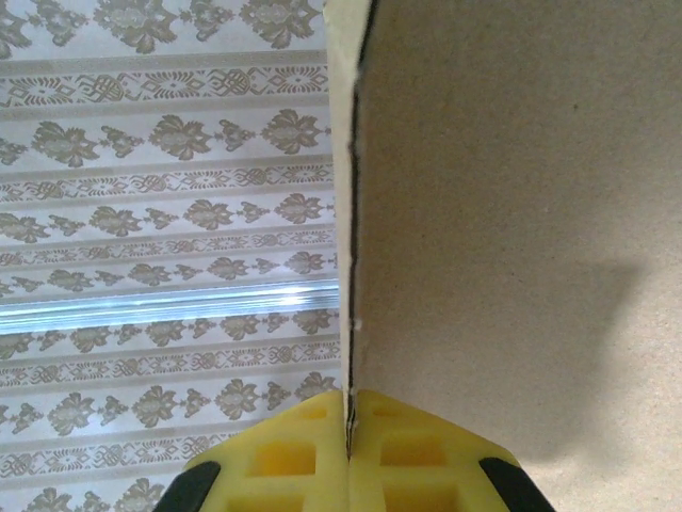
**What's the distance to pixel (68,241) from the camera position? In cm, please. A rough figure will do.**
63

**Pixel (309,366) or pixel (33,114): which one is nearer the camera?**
pixel (33,114)

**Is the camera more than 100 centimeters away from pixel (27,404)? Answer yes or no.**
no

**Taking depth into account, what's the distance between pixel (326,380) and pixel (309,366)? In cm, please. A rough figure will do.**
4

